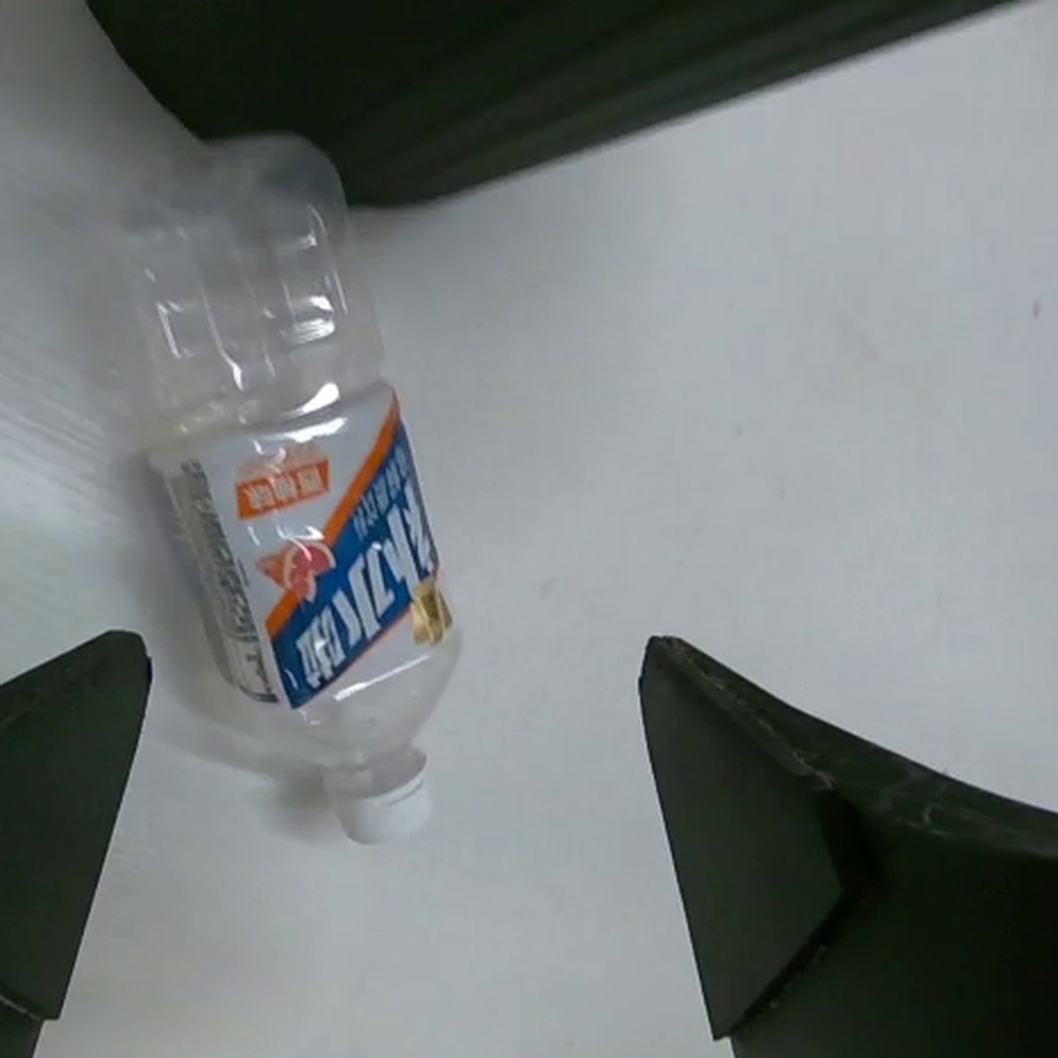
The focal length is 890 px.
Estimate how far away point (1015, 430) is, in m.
0.503
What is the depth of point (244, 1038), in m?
0.294
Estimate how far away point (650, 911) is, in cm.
38.4
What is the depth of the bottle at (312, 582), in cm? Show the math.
Actual size ~ 19.1 cm
Opposite edges: (200, 163), (381, 841)
Apparent size = sqrt((381 - 200)**2 + (841 - 163)**2) = 702 px
Depth = focal length * actual size / apparent size = 890 * 19.1 / 702 = 24.2 cm
